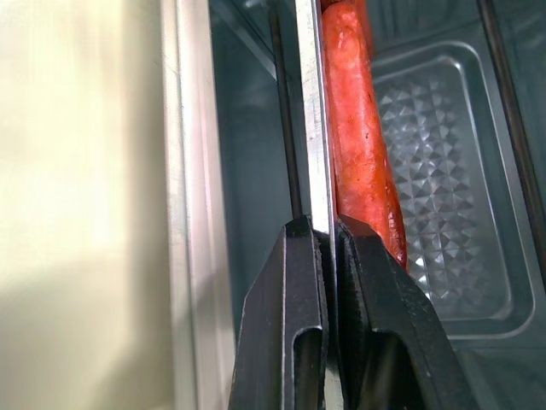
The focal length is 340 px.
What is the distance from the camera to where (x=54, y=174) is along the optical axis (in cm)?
12.3

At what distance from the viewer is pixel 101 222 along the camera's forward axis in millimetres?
134

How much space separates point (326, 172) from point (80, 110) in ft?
0.37

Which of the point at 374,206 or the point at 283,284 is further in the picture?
the point at 374,206

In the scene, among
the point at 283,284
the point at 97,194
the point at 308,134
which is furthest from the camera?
the point at 97,194

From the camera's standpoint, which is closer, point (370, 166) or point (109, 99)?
point (370, 166)

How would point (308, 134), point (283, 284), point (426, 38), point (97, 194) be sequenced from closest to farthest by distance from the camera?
point (283, 284)
point (308, 134)
point (97, 194)
point (426, 38)

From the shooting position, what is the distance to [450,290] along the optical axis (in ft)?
0.94

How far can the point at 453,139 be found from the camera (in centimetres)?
30.8

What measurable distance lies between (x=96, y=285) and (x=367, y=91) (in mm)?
120

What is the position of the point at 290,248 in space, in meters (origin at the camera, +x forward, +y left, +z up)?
(0.073, -0.005, -0.010)

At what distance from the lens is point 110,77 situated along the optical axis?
0.503ft

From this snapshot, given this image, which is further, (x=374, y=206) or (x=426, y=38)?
(x=426, y=38)

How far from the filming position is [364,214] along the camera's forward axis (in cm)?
10.0

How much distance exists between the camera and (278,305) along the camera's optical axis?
0.06 metres

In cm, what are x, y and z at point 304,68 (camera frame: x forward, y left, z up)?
(9.5, -1.0, 3.8)

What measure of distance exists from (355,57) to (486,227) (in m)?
0.23

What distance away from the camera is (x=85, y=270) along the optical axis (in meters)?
0.12

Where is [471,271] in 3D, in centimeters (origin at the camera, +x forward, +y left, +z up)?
(27.9, -17.0, -5.6)

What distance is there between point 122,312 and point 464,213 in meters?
0.28

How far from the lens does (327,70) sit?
11.4 cm

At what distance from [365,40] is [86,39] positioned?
11.9 centimetres
